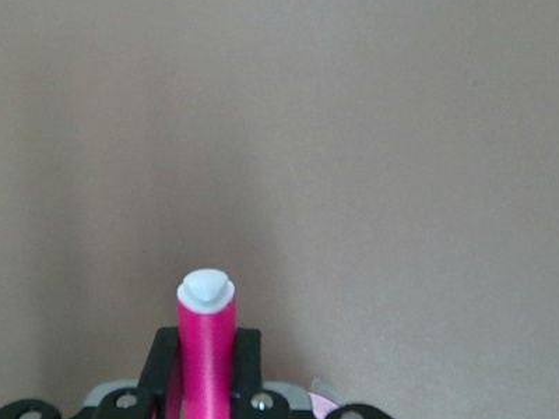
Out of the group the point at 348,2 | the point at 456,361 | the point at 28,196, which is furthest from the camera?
the point at 348,2

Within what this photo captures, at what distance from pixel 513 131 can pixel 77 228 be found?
0.26 metres

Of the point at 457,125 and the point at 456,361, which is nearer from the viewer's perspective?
the point at 456,361

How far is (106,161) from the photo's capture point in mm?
320

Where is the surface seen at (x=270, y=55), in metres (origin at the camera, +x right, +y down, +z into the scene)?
(-0.006, -0.097, 0.333)

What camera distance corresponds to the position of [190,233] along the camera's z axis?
310 millimetres

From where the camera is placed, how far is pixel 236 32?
33.7cm

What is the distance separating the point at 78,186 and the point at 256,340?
0.20 meters

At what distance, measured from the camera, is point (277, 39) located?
1.099ft

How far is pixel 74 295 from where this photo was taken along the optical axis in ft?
1.00

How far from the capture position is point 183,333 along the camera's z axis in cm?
14.4

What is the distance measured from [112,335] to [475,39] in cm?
27.7

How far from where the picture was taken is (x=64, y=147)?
12.71 inches

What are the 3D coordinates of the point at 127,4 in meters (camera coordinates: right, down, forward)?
(-0.101, -0.136, 0.343)

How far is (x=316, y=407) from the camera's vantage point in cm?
27.2

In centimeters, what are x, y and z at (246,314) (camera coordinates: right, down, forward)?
(-1.8, 5.7, 30.0)

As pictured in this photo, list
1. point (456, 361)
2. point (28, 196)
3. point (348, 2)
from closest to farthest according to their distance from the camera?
point (456, 361) < point (28, 196) < point (348, 2)

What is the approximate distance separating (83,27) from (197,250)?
0.17 meters

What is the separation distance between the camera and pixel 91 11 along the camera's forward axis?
34.3 centimetres

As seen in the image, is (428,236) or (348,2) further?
(348,2)

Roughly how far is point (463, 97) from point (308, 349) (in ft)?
0.56

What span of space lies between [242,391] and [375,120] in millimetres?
225
